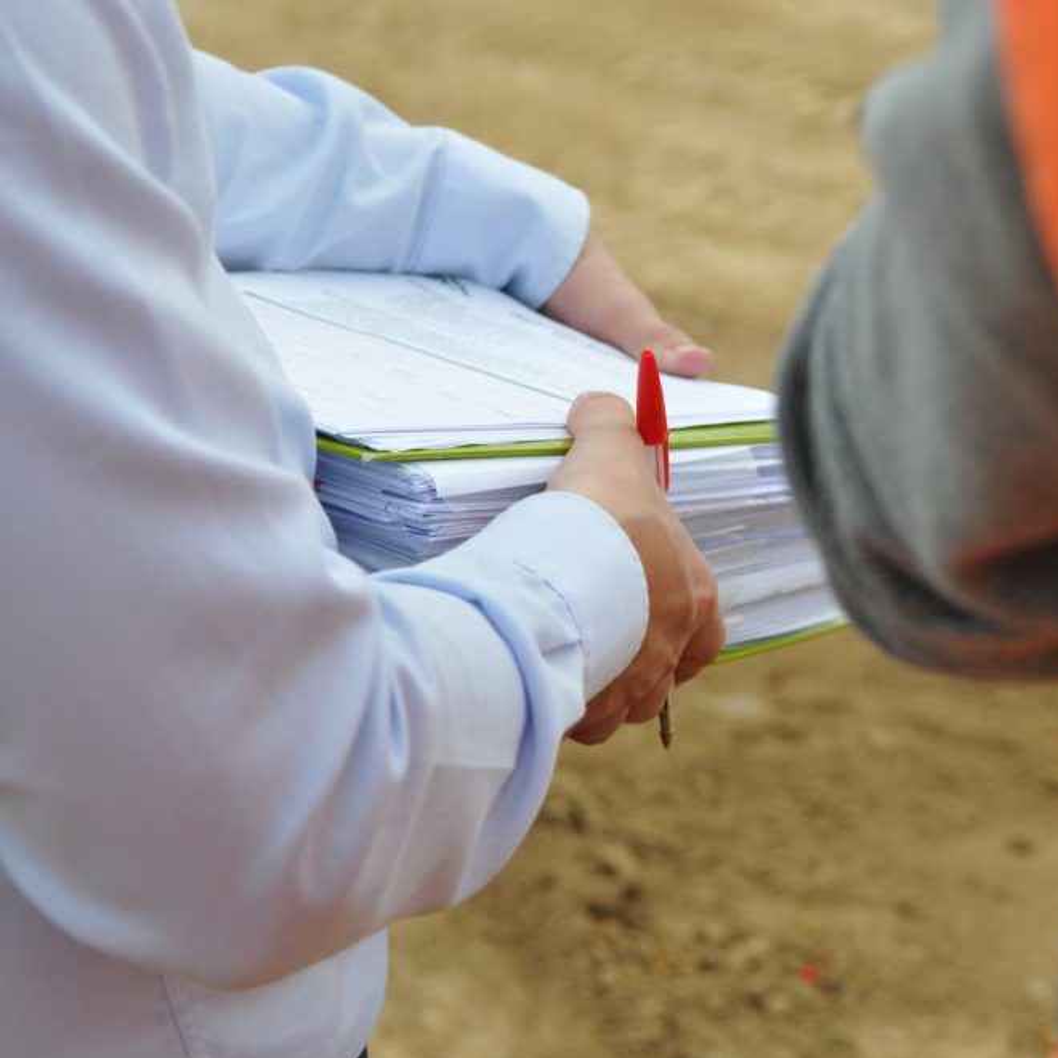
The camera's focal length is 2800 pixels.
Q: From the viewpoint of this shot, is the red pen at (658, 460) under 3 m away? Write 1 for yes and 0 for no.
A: 1
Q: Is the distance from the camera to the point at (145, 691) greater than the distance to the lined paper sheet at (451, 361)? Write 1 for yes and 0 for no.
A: 0
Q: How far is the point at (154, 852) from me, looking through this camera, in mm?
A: roughly 837 mm
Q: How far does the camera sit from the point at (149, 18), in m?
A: roughly 0.836 m
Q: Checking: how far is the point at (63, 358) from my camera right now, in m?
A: roughly 0.803 m
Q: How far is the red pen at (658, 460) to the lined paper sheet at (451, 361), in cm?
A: roughly 9.4 cm
